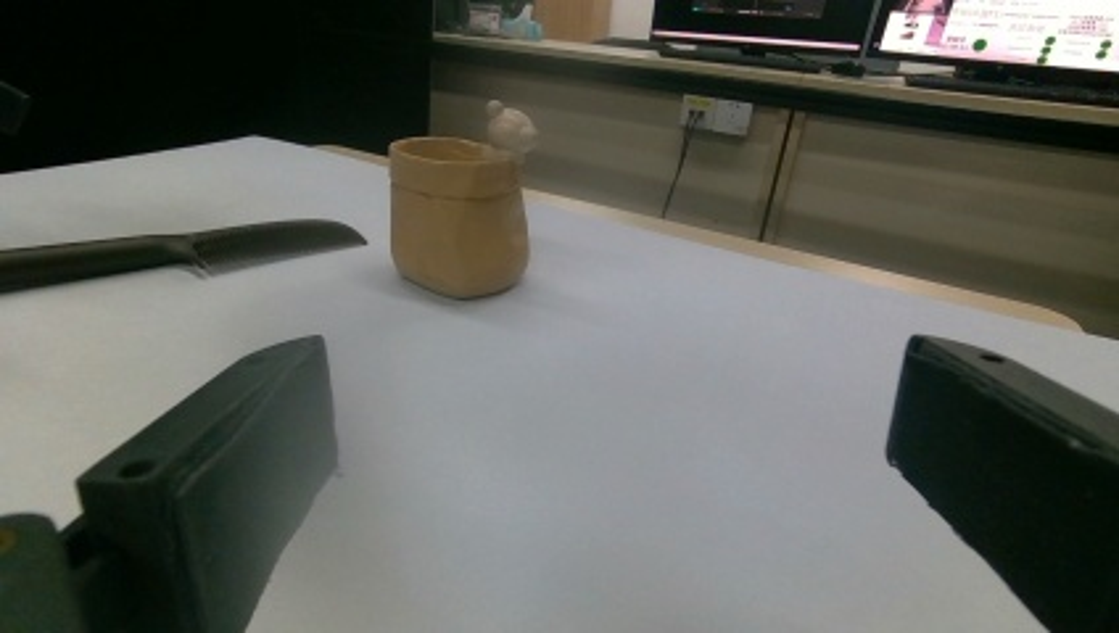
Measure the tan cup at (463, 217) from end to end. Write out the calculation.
Real span ~ 7.5 cm
Edges: (391, 217), (523, 217)
Apparent span = 523 - 391 = 132 px
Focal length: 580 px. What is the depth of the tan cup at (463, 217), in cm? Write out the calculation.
Distance = focal length * real span / apparent span = 580 * 7.5 / 132 = 33.0 cm
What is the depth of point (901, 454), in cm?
9.2
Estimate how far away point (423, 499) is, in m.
0.198
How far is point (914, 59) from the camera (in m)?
1.419
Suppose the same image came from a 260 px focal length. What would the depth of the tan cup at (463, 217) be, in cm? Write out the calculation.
Distance = focal length * real span / apparent span = 260 * 7.5 / 132 = 14.8 cm
